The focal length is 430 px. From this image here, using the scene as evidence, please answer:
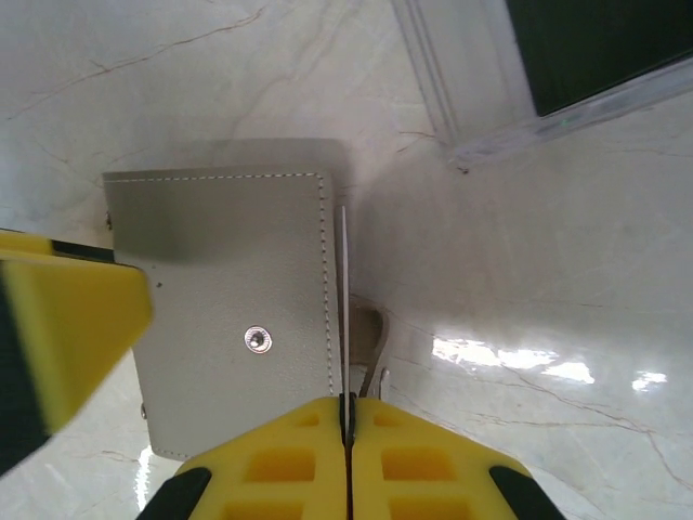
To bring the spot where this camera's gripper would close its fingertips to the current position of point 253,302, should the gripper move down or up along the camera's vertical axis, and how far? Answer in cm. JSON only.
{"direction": "up", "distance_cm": 2.3}

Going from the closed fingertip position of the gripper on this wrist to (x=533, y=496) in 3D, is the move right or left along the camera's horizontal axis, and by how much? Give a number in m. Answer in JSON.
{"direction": "right", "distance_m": 0.024}

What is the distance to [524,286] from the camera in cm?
11.4

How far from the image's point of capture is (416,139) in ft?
0.373

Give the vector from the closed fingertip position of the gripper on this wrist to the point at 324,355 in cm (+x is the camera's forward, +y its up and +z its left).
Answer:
(3.2, 0.7, 0.7)

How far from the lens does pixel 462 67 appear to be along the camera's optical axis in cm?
10.5

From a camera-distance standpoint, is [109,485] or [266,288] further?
[109,485]

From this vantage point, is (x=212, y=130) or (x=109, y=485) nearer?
(x=212, y=130)

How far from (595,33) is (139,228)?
0.435 feet

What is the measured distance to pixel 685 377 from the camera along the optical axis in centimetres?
10.6

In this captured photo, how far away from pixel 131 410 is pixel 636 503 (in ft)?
0.603

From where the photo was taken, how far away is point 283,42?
0.119m

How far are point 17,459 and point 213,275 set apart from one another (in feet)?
0.208

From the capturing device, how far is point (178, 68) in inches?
5.20

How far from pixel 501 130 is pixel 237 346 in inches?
3.83

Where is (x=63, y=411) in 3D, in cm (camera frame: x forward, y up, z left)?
(8.3, -3.0, 5.5)

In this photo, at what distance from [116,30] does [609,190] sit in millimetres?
153

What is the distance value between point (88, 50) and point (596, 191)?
0.162 metres

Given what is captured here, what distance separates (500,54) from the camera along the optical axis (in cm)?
10.2

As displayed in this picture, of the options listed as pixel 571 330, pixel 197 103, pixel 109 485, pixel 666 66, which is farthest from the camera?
pixel 109 485

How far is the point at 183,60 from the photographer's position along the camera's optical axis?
0.131 metres

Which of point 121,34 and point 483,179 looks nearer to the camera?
point 483,179

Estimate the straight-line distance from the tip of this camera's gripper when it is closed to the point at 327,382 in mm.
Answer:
35

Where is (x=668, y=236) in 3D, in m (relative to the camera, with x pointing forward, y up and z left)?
(0.100, 0.006, -0.077)

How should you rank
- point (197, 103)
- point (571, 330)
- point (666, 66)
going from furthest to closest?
point (197, 103)
point (571, 330)
point (666, 66)

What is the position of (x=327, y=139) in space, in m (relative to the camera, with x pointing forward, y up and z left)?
(0.122, 0.035, 0.004)

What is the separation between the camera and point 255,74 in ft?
0.407
